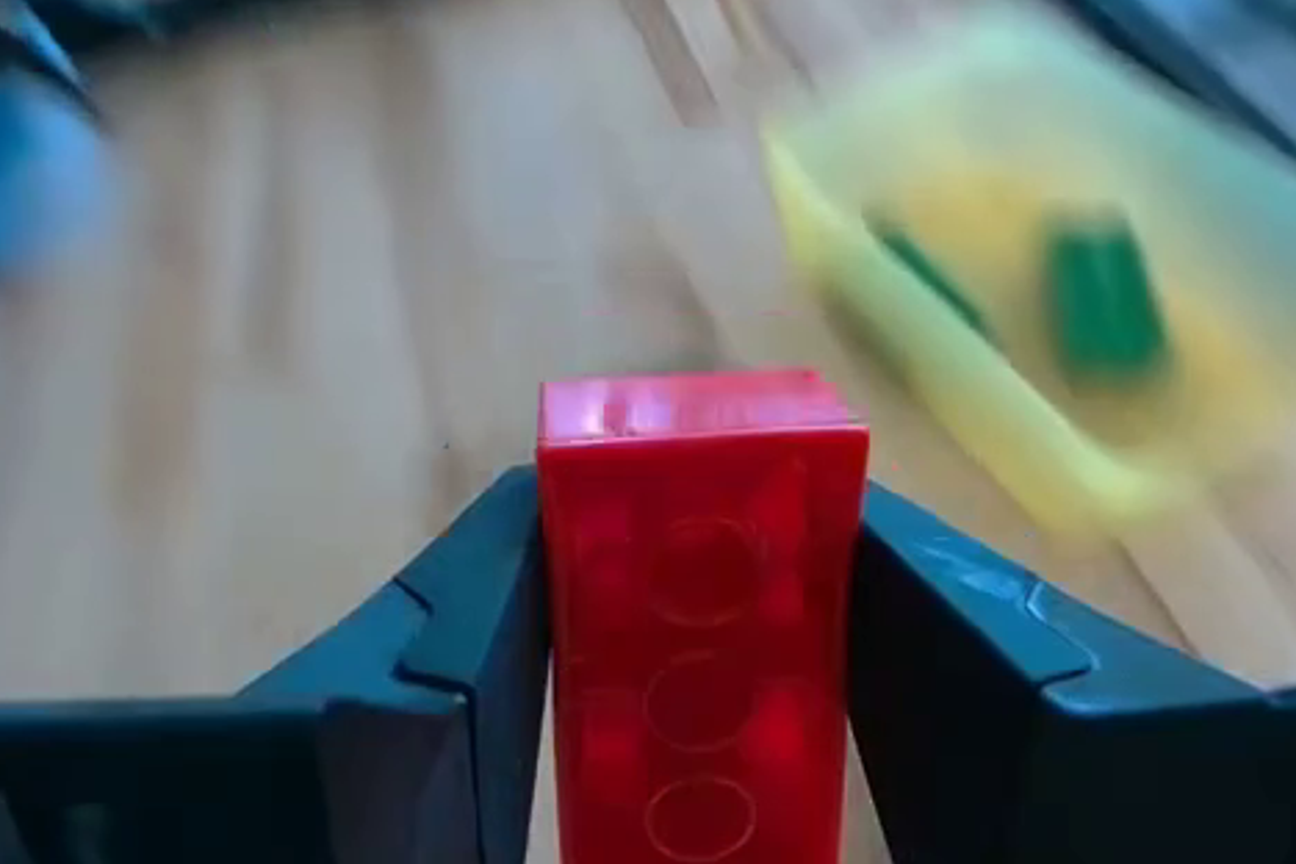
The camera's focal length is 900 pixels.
**Question:** Identify the one closer to the camera: the yellow bin or the red block.
**Answer:** red block

**Question:** Work out how far the red block near [702, 466] is from the yellow bin near [1009, 131]. Measure in centimeters. Leave out the unit.
**Answer:** 35.4

**Question:** Does the yellow bin stretch wider than 30 cm? Return a boolean.
**Answer:** False

